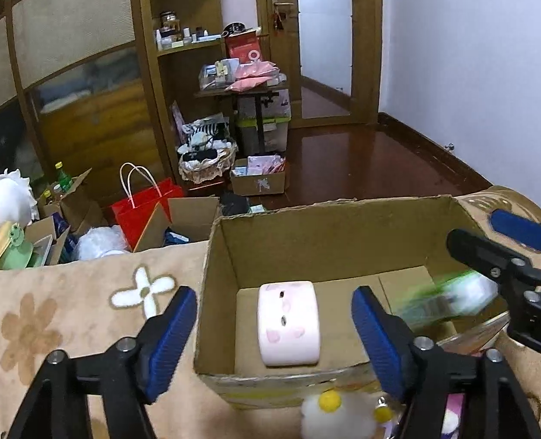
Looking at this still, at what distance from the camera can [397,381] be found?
6.2cm

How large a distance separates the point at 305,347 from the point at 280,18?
1.773 metres

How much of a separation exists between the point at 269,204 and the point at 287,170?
312 millimetres

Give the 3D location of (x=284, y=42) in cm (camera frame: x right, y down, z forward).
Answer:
(8.8, -114.4, 144.2)

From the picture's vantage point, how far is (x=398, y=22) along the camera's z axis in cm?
133.1

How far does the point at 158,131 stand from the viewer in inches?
42.24

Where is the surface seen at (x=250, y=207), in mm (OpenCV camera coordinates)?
(-79, -47, 1027)

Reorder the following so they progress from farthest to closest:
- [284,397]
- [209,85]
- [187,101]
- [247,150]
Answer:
[247,150] > [187,101] > [209,85] > [284,397]

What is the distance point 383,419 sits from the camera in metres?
0.150

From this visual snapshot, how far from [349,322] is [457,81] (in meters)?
1.554

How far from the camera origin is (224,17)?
124.4 cm

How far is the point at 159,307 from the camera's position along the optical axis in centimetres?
28.4

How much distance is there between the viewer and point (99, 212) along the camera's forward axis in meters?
1.025

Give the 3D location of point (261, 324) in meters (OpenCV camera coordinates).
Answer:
(-0.007, 0.086, 0.206)

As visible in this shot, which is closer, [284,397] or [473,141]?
[284,397]

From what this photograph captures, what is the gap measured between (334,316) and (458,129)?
4.994 feet

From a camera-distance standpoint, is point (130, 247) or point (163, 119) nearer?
point (130, 247)

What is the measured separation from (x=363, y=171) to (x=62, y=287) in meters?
1.431

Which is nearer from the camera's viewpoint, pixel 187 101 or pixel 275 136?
pixel 187 101

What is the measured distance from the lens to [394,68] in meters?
1.591

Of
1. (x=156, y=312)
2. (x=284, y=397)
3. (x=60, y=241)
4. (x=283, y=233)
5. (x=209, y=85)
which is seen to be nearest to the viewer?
(x=284, y=397)

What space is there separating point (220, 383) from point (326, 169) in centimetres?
139.1

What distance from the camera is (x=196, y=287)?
307 millimetres
